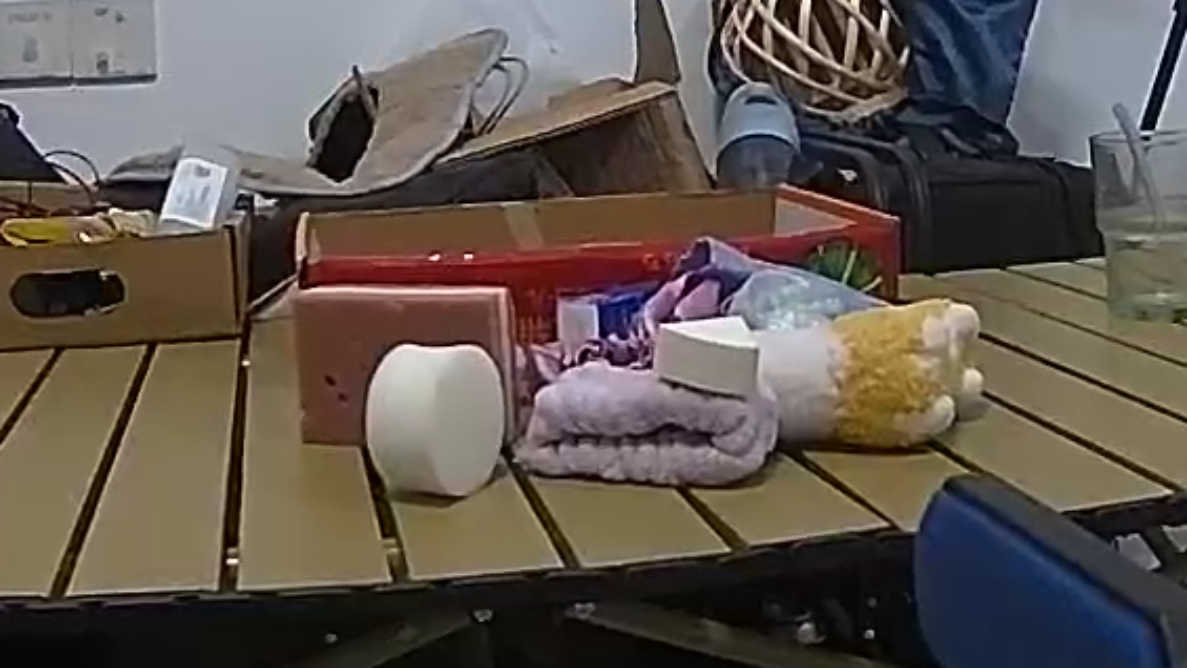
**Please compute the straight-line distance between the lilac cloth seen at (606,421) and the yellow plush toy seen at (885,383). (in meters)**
Around 0.117 meters, point to point.

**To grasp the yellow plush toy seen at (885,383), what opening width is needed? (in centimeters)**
roughly 5.9 centimeters

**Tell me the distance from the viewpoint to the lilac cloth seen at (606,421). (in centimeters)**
That's 62.3 centimeters.

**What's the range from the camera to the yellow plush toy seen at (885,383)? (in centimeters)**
The yellow plush toy seen at (885,383) sits about 62.0 centimeters away.

